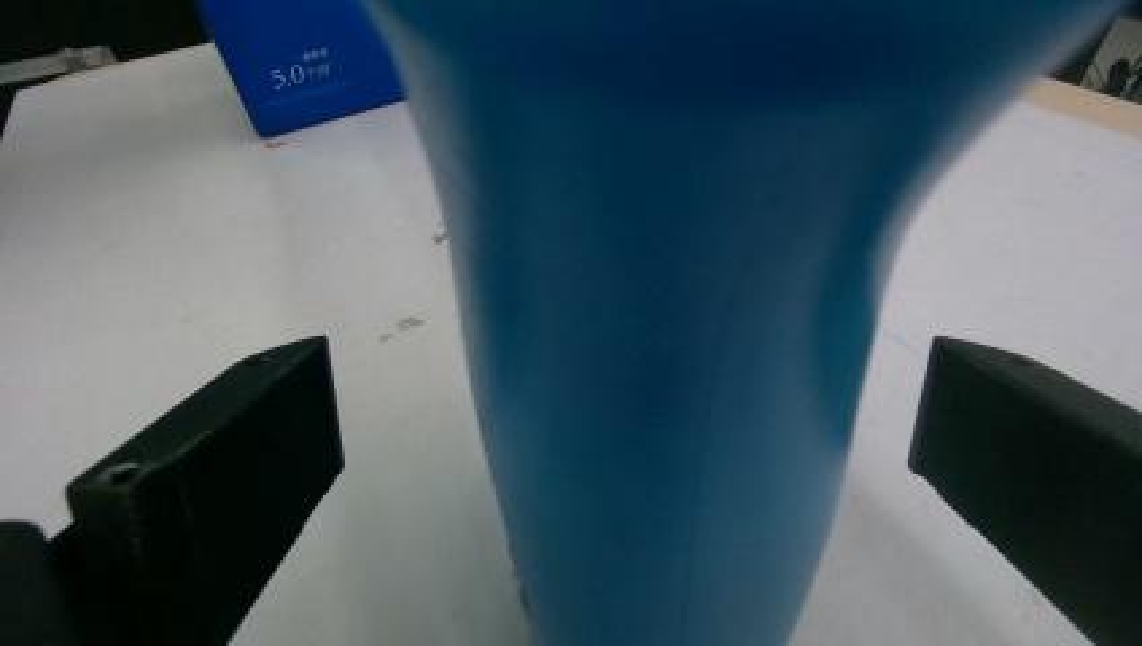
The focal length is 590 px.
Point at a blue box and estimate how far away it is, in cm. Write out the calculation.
Position in the image: (303, 49)
Edge pixels: (229, 70), (372, 30)
Size in pixels = √((372 − 229)² + (70 − 30)²) = 148 px
Physical size ≈ 7.9 cm
Distance from the camera = focal length × physical size / size in pixels = 590 × 7.9 / 148 = 31.5 cm
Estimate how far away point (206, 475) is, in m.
0.063
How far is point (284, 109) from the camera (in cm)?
33.4
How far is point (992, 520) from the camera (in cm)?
8.1
